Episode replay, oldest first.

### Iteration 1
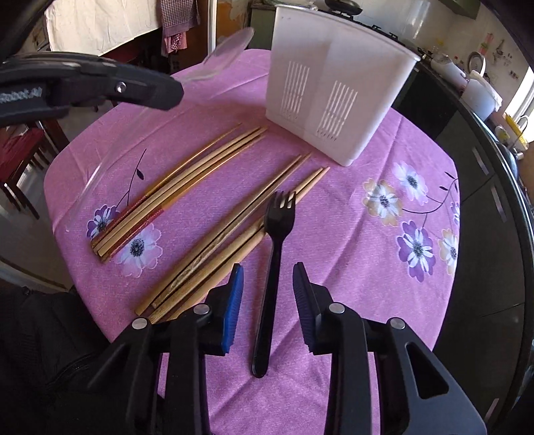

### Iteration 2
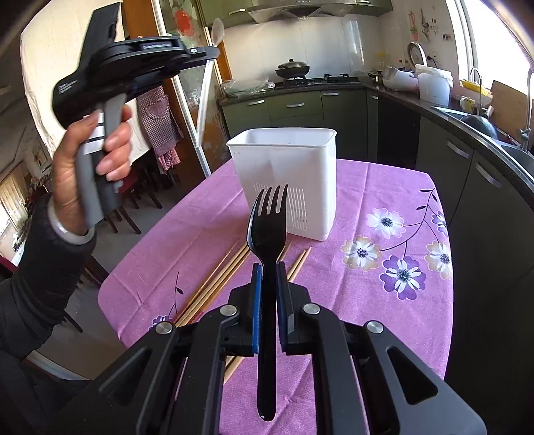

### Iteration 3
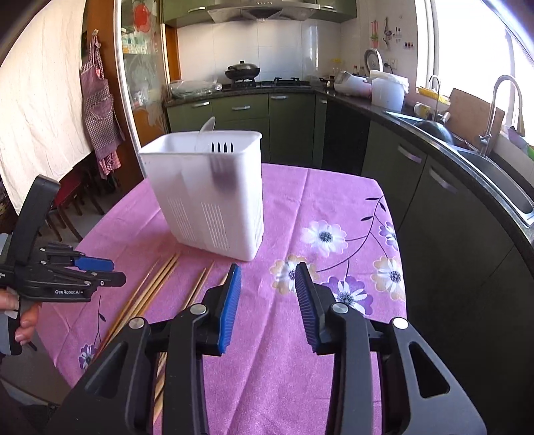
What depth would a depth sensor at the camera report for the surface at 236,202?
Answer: around 20.5 cm
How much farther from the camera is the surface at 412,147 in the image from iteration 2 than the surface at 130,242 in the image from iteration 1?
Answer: 66.7 cm
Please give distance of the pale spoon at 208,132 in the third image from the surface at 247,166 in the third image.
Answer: around 8.6 cm
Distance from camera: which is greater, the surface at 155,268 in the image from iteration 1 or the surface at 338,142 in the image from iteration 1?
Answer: the surface at 338,142 in the image from iteration 1
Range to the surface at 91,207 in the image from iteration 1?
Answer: around 17.2 cm
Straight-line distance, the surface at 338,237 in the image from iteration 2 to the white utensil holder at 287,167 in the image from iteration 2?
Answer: around 14.3 cm
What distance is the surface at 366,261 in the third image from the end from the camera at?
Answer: around 18.0 cm
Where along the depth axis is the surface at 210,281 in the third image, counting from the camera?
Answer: around 25.5 cm
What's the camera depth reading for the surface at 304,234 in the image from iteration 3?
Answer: around 31.1 cm
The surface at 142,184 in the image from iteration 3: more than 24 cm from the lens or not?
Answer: yes
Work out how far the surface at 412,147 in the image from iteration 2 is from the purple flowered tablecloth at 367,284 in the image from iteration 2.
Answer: around 99.2 cm
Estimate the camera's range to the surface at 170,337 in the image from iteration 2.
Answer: around 6.1 cm
